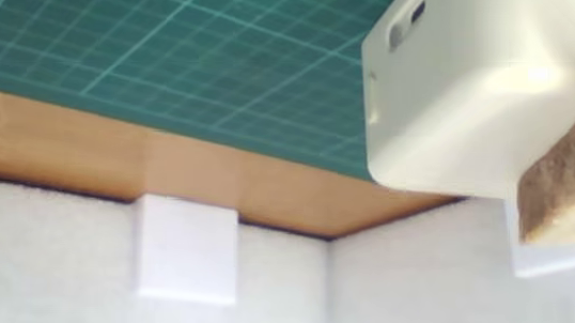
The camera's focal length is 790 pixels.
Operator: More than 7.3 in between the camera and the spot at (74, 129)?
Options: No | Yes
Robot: Yes
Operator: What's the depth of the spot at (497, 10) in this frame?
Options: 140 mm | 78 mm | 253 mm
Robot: 253 mm
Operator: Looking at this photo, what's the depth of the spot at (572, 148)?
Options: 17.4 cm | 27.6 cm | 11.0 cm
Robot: 27.6 cm
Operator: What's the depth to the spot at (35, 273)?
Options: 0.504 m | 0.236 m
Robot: 0.504 m
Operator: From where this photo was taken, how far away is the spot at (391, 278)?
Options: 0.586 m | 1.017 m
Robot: 0.586 m
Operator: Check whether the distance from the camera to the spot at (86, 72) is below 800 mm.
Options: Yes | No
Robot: Yes
